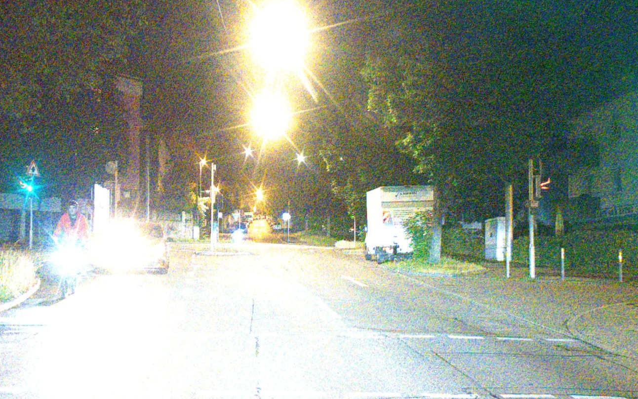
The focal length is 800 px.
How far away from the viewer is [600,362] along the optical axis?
9479 mm

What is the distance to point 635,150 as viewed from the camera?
40.8 m

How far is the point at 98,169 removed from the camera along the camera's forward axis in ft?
160

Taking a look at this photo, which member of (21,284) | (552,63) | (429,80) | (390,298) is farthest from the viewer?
(552,63)

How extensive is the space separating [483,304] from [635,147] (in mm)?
27718

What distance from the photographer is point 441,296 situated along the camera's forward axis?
59.9 feet

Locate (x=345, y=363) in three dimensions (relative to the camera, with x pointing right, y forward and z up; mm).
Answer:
(300, 9074, -1781)

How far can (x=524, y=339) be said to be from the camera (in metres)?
11.3

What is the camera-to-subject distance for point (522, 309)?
15233mm

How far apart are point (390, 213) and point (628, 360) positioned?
22172 millimetres

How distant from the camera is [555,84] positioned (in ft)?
84.4

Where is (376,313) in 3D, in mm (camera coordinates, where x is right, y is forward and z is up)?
(1032, 14525, -1971)

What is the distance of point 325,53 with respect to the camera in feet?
143

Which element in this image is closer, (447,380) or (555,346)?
(447,380)

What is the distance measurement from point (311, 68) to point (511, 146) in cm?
2008

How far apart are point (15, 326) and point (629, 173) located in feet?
119

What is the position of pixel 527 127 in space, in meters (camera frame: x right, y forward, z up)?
(6.93, 27.06, 2.29)

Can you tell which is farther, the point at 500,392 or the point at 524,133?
the point at 524,133

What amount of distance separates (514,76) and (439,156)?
4.30 metres

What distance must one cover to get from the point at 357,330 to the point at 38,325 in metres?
4.84

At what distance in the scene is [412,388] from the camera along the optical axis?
7.70m

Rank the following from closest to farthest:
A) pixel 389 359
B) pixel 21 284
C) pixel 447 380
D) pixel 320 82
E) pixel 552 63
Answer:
1. pixel 447 380
2. pixel 389 359
3. pixel 21 284
4. pixel 552 63
5. pixel 320 82

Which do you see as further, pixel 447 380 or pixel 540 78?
pixel 540 78
